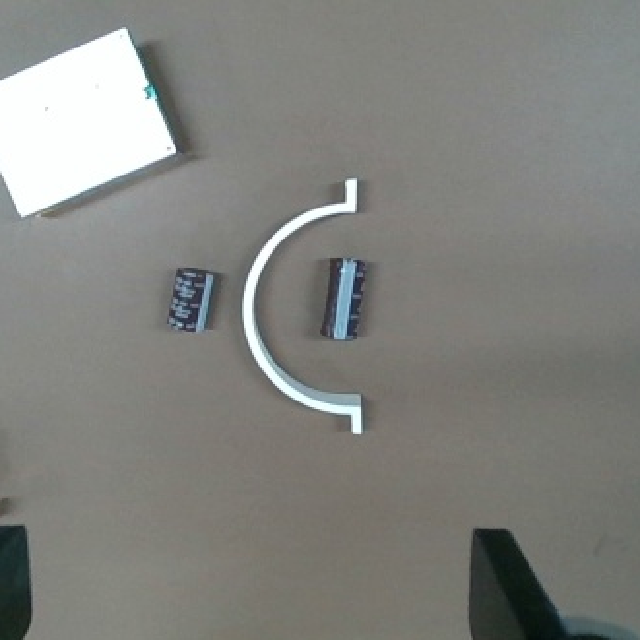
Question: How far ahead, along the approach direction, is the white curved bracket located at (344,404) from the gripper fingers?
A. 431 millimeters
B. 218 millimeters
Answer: A. 431 millimeters

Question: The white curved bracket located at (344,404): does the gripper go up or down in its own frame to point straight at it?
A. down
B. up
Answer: A. down

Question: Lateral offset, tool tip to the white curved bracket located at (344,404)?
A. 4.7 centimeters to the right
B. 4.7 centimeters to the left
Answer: A. 4.7 centimeters to the right

